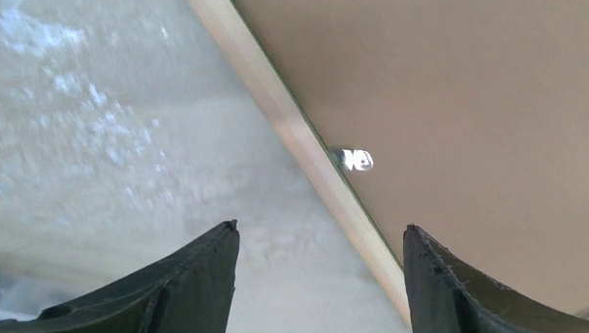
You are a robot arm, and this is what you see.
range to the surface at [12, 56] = 19.5 centimetres
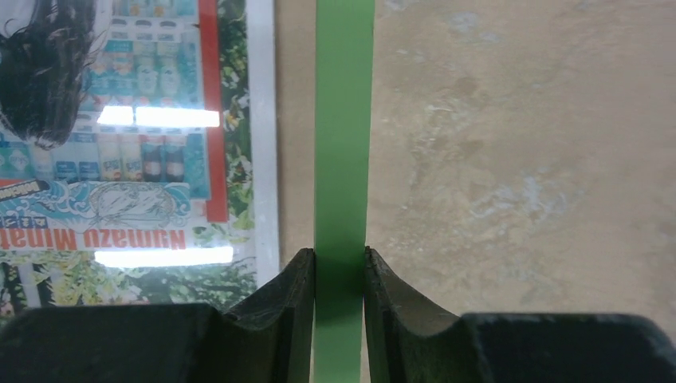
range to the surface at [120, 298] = 21.6 centimetres
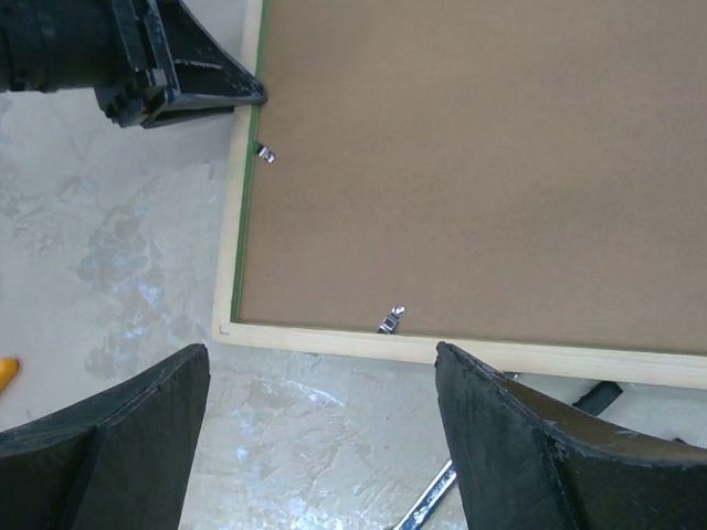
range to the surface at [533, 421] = 8.5 centimetres
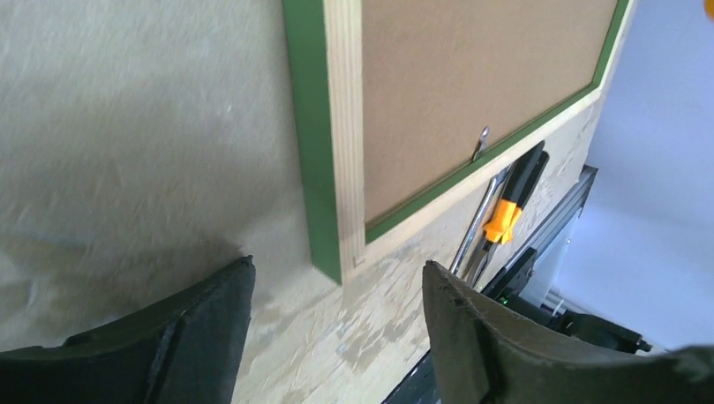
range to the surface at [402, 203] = 19.4 centimetres
